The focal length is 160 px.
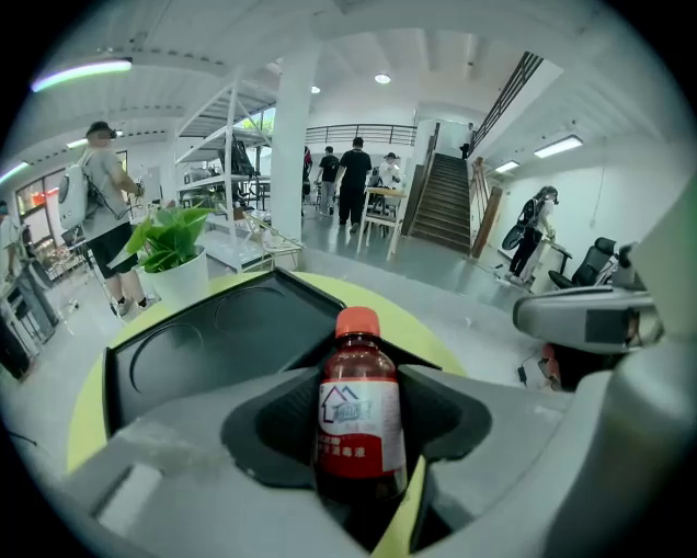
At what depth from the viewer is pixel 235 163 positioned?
1051 millimetres

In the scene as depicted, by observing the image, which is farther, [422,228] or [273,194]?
[422,228]

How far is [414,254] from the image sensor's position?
1965 millimetres

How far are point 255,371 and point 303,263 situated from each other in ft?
5.95

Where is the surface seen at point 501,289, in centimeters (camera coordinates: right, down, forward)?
(173.5, 11.4, 147.1)

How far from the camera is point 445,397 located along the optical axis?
5.9 centimetres

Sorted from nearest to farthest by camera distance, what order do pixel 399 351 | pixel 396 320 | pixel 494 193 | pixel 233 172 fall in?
1. pixel 399 351
2. pixel 396 320
3. pixel 233 172
4. pixel 494 193

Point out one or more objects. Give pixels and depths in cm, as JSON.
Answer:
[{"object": "bottle", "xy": [361, 421], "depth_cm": 6.2}]

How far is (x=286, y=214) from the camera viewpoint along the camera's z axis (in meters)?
1.55

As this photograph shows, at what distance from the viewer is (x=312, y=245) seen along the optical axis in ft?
6.02

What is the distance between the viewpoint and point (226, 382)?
0.320 feet

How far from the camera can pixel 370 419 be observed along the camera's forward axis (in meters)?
0.06

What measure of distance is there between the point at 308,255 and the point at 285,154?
1038 mm

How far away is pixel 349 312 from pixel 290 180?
172.1 cm

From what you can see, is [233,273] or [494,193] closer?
[233,273]

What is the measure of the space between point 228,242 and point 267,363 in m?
2.48

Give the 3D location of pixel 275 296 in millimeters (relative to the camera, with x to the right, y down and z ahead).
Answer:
(-87, 21, 189)

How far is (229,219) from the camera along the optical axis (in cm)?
122.3
